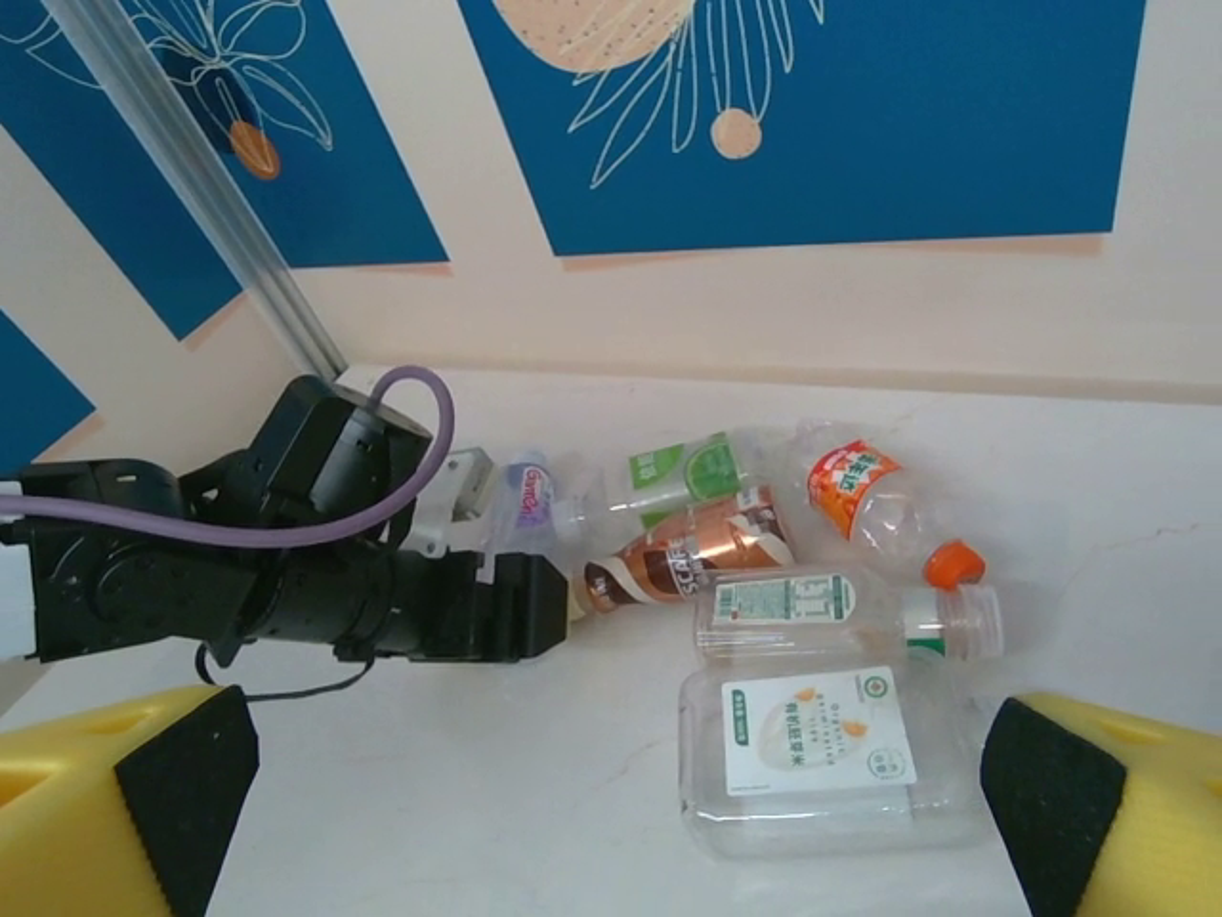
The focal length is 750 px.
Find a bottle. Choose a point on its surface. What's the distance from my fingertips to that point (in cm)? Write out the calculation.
Where the fingertips would meet: pixel (618, 727), depth: about 9.4 cm
Bottle: pixel (804, 610), depth: about 40.7 cm
Ahead = object depth - fingertip depth = 40.7 - 9.4 = 31.3 cm
Right of the fingertips: about 10.6 cm
Down from the fingertips: about 4.9 cm
Straight-line distance = sqrt(ahead^2 + right^2 + down^2) = sqrt(31.3^2 + 10.6^2 + 4.9^2) = 33.4 cm
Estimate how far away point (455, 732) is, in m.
0.486
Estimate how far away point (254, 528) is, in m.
0.321
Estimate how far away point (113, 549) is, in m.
0.284
